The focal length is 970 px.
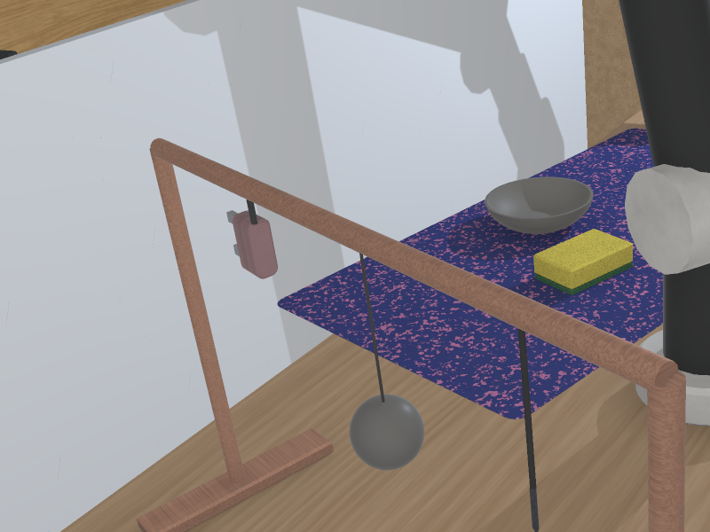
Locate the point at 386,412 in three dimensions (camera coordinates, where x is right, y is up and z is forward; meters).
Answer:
(0.016, -0.075, 0.500)

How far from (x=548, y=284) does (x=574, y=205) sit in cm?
17.9

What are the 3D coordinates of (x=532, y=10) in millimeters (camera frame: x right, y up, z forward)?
(317, 456, 1732)

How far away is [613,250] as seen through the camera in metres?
0.986

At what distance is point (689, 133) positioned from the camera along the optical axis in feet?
2.275

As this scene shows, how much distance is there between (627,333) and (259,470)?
1.191 ft

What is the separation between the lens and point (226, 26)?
3.878ft

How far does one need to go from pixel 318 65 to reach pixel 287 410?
0.612 meters

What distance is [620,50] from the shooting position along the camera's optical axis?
276.3 centimetres

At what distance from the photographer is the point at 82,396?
3.650 feet

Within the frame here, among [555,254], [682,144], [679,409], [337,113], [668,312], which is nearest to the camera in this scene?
[679,409]

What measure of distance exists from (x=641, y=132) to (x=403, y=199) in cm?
37.4

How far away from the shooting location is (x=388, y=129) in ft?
4.812

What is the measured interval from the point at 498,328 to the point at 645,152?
1.598ft

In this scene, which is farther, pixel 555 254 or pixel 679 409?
pixel 555 254

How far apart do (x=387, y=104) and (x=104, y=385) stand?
60.4 cm

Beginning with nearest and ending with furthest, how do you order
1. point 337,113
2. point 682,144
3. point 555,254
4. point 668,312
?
point 682,144, point 668,312, point 555,254, point 337,113

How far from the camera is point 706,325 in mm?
739

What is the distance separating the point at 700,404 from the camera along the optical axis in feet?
2.446

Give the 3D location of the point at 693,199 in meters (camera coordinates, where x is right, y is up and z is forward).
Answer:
(0.237, 0.046, 0.682)

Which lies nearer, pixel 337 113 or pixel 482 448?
pixel 482 448

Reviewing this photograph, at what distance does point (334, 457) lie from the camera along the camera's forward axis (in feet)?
2.580
